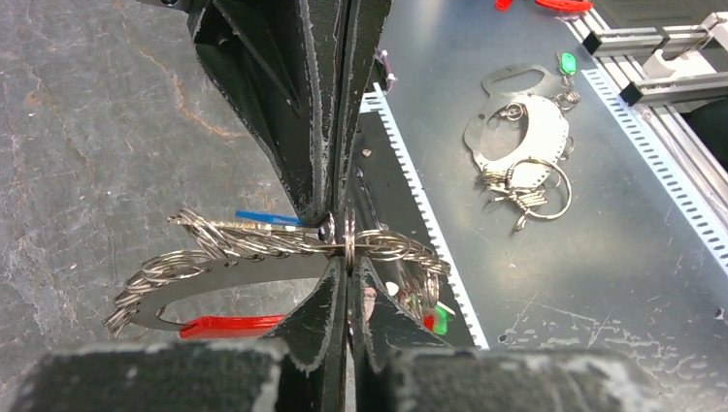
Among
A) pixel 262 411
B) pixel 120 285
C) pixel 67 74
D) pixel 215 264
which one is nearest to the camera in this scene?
pixel 262 411

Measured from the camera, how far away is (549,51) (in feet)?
2.187

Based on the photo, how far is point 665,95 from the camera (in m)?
0.643

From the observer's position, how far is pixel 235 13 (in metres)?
0.137

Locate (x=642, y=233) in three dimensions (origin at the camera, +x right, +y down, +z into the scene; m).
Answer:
(0.339, 0.033, 0.515)

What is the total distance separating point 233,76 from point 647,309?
0.499 m

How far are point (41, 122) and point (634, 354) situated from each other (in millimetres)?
663

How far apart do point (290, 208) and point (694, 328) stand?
1.501ft

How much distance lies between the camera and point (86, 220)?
391mm

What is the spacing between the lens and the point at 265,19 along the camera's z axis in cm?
14.0

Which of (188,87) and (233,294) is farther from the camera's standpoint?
(188,87)

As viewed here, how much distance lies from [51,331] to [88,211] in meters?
0.114

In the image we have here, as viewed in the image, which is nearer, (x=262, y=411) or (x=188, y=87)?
(x=262, y=411)

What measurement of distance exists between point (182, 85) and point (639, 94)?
0.634m

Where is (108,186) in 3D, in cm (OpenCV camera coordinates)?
(-25.6, -1.9, 41.2)

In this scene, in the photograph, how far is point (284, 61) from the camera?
0.449ft

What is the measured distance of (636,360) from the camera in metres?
0.425

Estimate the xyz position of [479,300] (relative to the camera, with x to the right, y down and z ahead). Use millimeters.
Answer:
(117, 96, 427)

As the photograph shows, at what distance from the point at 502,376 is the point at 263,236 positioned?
114mm

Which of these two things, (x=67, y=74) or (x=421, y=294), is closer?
(x=421, y=294)

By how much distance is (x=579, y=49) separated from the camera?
68.6cm

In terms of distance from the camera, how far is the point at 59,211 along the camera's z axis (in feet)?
1.278

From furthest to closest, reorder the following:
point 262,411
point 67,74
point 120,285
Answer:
1. point 67,74
2. point 120,285
3. point 262,411
